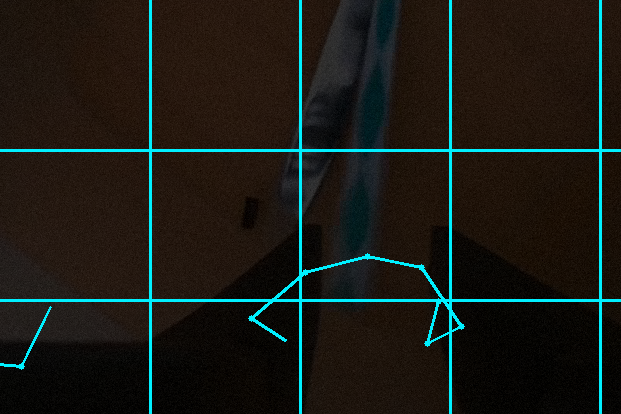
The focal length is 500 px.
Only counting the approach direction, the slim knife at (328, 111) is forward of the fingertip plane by 7.0cm.
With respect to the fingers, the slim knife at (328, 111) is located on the left.
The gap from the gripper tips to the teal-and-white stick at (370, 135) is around 6.3cm.
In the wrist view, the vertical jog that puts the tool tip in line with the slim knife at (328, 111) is 1.1cm up.
